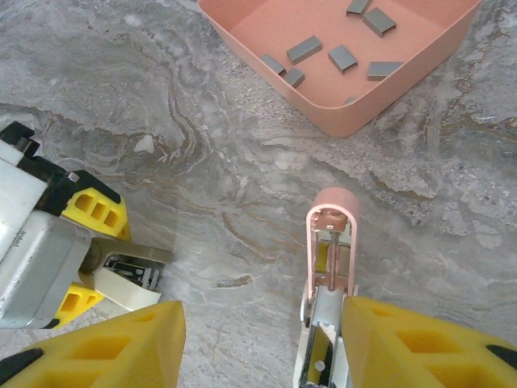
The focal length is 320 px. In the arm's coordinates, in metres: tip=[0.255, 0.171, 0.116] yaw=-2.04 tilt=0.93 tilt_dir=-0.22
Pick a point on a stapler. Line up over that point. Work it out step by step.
Stapler: pixel (332, 242)
Going straight down, the gripper lands at: (311, 327)
Error right in the image ~ 0.018 m
Error up in the image ~ 0.035 m
Image right, in the arm's axes = (cos(yaw), sin(yaw)) = (cos(-2.04), sin(-2.04)) = (-0.452, -0.892)
Image up, in the arm's axes = (-sin(yaw), cos(yaw)) = (0.892, -0.452)
Move = error right * image right + error up * image up = 0.018 * (-0.452, -0.892) + 0.035 * (0.892, -0.452) = (0.023, -0.032) m
Goal = tip + move = (0.255, 0.171) + (0.023, -0.032) = (0.278, 0.139) m
Distance to move = sqrt(0.023**2 + (-0.032)**2) = 0.039 m
Lined up already (within 0.02 m)? 0.039 >= 0.02, so no
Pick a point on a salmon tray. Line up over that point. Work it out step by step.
Salmon tray: pixel (339, 113)
Going straight down, the gripper lands at: (311, 327)
Error right in the image ~ 0.030 m
Error up in the image ~ 0.114 m
Image right, in the arm's axes = (cos(yaw), sin(yaw)) = (cos(-2.04), sin(-2.04)) = (-0.452, -0.892)
Image up, in the arm's axes = (-sin(yaw), cos(yaw)) = (0.892, -0.452)
Move = error right * image right + error up * image up = 0.030 * (-0.452, -0.892) + 0.114 * (0.892, -0.452) = (0.088, -0.078) m
Goal = tip + move = (0.255, 0.171) + (0.088, -0.078) = (0.343, 0.093) m
Distance to move = sqrt(0.088**2 + (-0.078)**2) = 0.118 m
Lined up already (within 0.02 m)? 0.118 >= 0.02, so no
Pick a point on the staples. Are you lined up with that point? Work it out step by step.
Staples: pixel (339, 56)
Going straight down, the gripper lands at: (311, 327)
Error right in the image ~ 0.037 m
Error up in the image ~ 0.190 m
Image right, in the arm's axes = (cos(yaw), sin(yaw)) = (cos(-2.04), sin(-2.04)) = (-0.452, -0.892)
Image up, in the arm's axes = (-sin(yaw), cos(yaw)) = (0.892, -0.452)
Move = error right * image right + error up * image up = 0.037 * (-0.452, -0.892) + 0.190 * (0.892, -0.452) = (0.153, -0.119) m
Goal = tip + move = (0.255, 0.171) + (0.153, -0.119) = (0.408, 0.052) m
Distance to move = sqrt(0.153**2 + (-0.119)**2) = 0.194 m
Lined up (within 0.02 m)? 0.194 >= 0.02, so no
